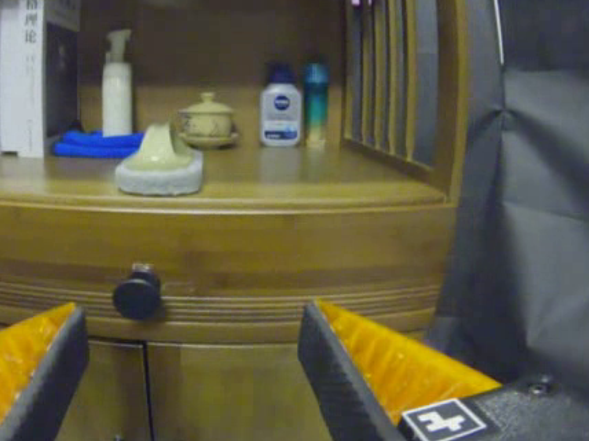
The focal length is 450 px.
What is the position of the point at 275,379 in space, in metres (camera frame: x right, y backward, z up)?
(-0.011, -0.415, -0.179)

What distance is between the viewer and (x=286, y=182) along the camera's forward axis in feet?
1.394

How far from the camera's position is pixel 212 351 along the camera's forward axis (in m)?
0.391

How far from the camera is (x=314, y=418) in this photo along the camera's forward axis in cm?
44.6

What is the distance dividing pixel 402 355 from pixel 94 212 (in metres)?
0.285

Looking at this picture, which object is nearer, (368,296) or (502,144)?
(368,296)

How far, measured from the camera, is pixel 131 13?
580 millimetres

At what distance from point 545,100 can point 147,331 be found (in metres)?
0.919

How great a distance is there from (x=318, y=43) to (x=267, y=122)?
17.0 centimetres

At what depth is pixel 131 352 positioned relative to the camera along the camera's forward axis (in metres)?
0.381

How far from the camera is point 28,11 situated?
0.414 m

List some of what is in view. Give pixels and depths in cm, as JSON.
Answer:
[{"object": "blue cloth", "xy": [92, 146], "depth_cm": 50.5}, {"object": "small lidded pot", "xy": [207, 118], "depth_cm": 58.7}, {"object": "drawer", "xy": [167, 269], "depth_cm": 35.7}, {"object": "white pump bottle", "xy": [116, 81], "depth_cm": 57.1}, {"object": "countertop", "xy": [271, 188], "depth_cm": 39.7}]

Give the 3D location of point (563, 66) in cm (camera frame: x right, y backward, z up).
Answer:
(59.9, -78.8, 33.1)

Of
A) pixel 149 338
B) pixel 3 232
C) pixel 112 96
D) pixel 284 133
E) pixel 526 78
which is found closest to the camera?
pixel 3 232

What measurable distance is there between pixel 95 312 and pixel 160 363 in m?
0.084

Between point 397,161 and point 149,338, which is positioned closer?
point 149,338

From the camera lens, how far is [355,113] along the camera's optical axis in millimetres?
650

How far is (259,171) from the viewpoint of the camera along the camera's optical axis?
474 mm
